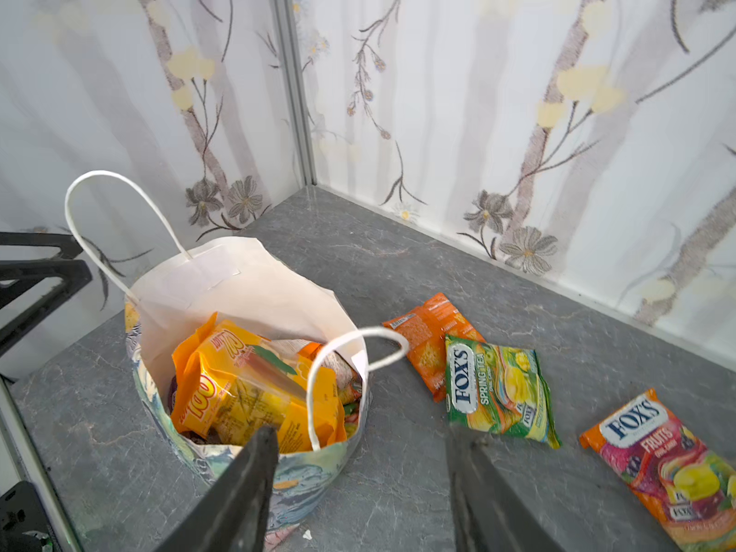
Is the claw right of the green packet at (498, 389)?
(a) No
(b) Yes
(a) No
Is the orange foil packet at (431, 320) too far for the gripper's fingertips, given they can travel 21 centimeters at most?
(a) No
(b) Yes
(b) Yes
